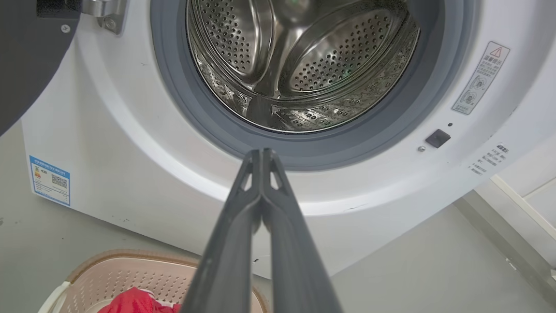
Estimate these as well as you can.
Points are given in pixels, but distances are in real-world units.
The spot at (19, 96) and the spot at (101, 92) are three inches apart.
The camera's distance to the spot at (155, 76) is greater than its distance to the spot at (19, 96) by three inches.
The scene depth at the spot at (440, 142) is thirteen inches.
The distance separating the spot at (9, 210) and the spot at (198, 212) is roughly fourteen inches.
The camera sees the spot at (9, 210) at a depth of seventeen inches.
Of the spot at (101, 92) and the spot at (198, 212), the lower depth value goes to the spot at (101, 92).
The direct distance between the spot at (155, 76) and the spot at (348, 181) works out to twelve inches.
